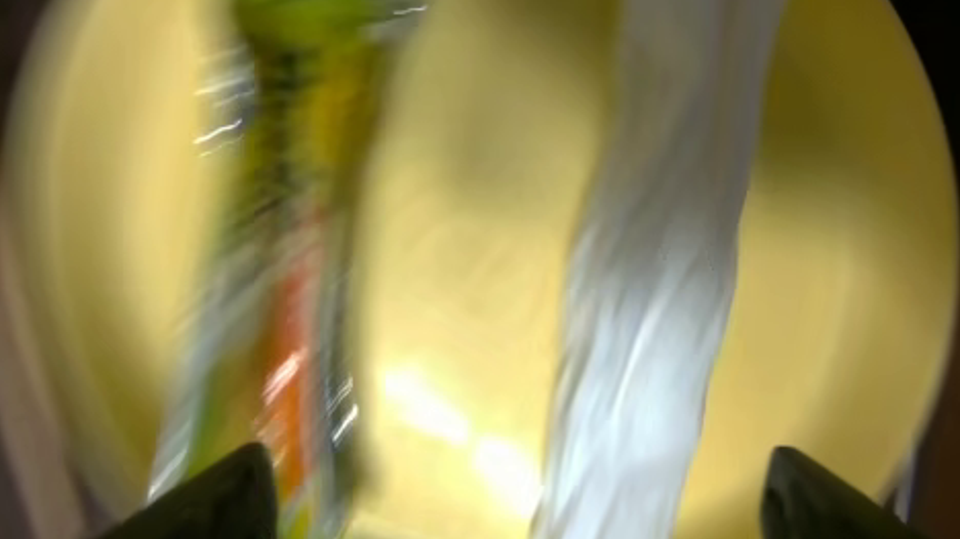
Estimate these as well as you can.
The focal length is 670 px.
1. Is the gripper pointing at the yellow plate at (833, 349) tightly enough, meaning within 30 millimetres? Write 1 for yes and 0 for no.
0
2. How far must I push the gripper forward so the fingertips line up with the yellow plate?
about 52 millimetres
